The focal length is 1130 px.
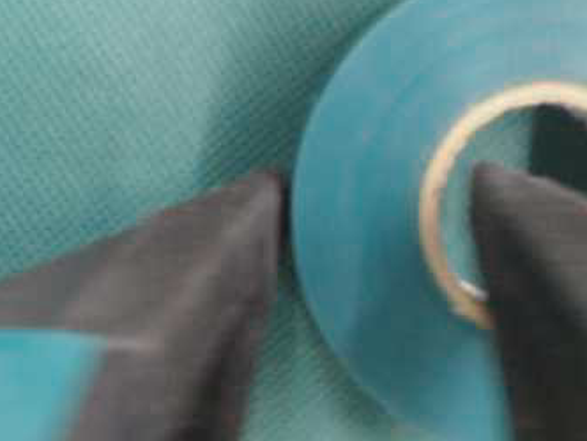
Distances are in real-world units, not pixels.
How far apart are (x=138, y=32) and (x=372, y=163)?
4.1cm

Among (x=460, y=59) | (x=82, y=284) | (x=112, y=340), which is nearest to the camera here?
(x=112, y=340)

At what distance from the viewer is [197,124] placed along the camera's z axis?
6.66 inches

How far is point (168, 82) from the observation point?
0.551 feet

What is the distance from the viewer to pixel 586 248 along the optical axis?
0.113 metres

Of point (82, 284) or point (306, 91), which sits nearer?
point (82, 284)

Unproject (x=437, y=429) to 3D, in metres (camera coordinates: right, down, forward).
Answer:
(0.020, 0.029, 0.159)

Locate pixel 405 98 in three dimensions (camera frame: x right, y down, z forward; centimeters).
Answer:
(1.5, -1.7, 15.2)

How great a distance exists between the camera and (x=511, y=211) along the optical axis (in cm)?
12.5

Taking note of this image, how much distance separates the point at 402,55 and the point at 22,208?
0.061 m

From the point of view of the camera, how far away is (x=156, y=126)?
0.169m

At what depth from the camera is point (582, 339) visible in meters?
0.097

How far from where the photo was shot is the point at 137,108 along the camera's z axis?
0.168 metres

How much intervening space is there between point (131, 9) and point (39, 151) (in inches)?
0.98

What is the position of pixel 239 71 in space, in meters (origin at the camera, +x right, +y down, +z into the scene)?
(-0.008, -0.022, 0.169)

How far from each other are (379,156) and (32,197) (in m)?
0.053

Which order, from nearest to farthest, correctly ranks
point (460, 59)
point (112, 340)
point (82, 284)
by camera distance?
point (112, 340), point (82, 284), point (460, 59)

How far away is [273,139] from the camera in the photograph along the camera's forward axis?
17.0 cm

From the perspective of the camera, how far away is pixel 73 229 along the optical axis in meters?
0.137

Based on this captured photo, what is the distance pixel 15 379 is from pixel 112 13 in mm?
89

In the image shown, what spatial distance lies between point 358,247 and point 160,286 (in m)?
0.051

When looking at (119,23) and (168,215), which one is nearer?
(168,215)
